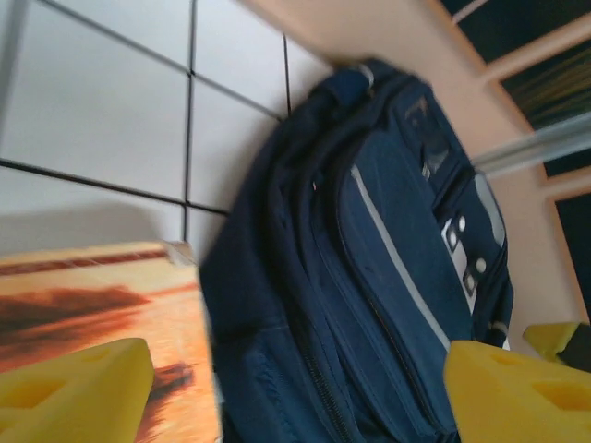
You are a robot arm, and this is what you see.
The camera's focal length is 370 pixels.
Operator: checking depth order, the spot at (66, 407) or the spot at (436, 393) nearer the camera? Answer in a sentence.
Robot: In this photo, of the spot at (66, 407) and the spot at (436, 393), the one closer to the camera is the spot at (66, 407).
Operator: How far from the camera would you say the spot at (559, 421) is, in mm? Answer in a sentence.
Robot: From where the picture was taken, the spot at (559, 421) is about 58 mm away.
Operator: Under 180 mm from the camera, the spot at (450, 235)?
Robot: no
